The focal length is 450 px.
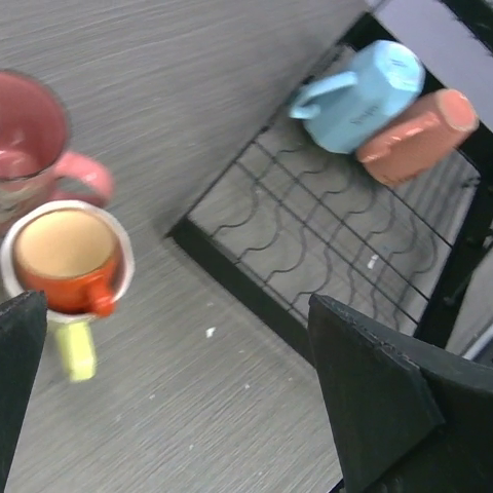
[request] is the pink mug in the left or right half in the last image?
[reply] Right
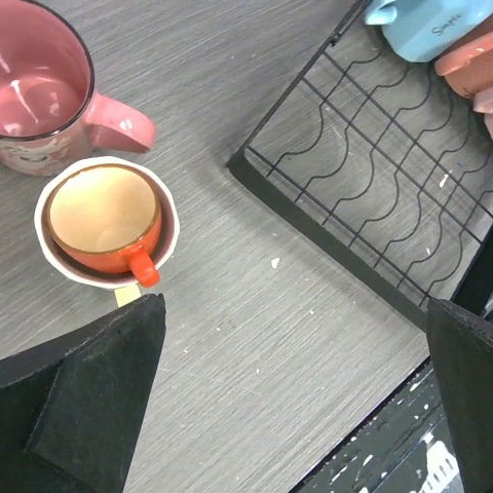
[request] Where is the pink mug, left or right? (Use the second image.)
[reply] Left
